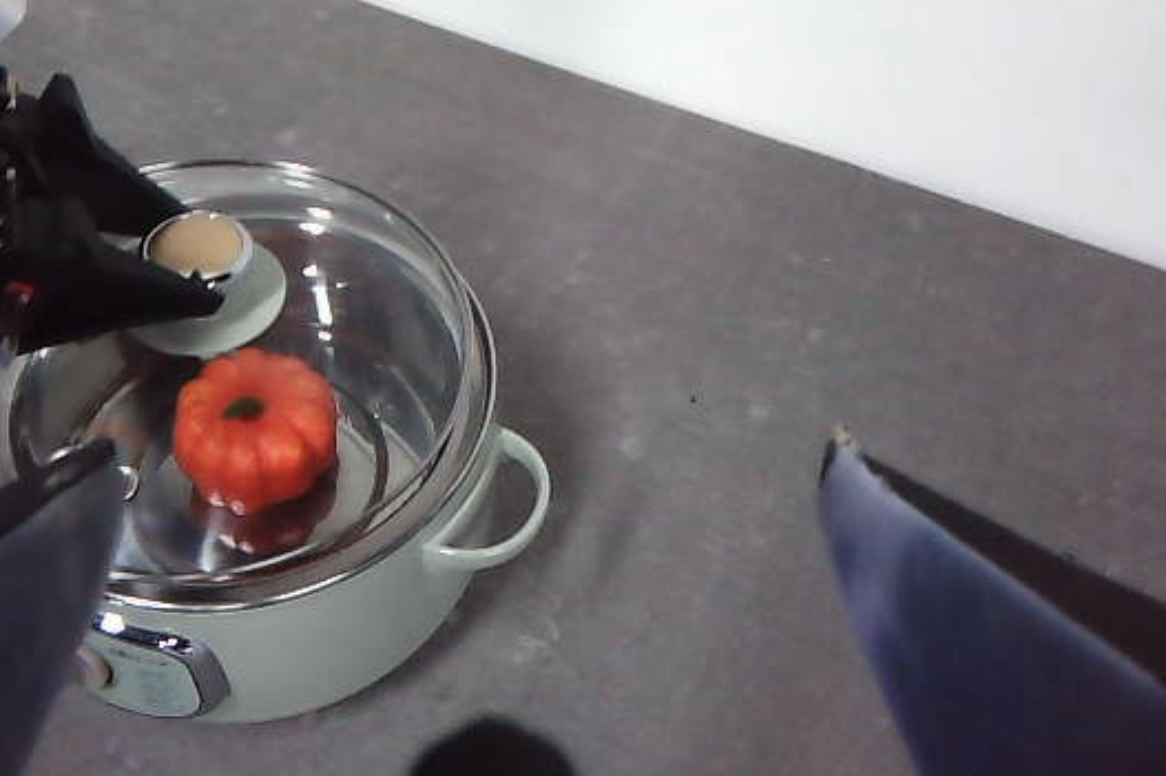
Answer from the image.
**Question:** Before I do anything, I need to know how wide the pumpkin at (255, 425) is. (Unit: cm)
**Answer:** Something like 7.8 cm.

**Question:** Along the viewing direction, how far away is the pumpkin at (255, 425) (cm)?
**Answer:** 47.1 cm from the camera.

